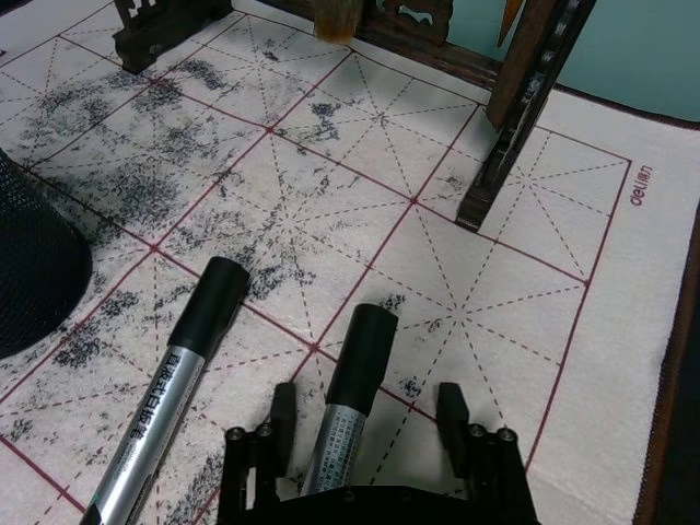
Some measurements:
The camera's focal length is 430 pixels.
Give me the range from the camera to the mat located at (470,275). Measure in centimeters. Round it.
21

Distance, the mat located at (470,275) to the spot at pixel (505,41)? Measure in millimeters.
118

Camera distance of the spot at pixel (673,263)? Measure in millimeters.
219

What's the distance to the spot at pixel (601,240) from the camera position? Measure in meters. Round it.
0.23

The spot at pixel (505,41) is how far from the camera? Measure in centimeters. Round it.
21

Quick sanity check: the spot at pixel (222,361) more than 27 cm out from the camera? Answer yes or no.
No.

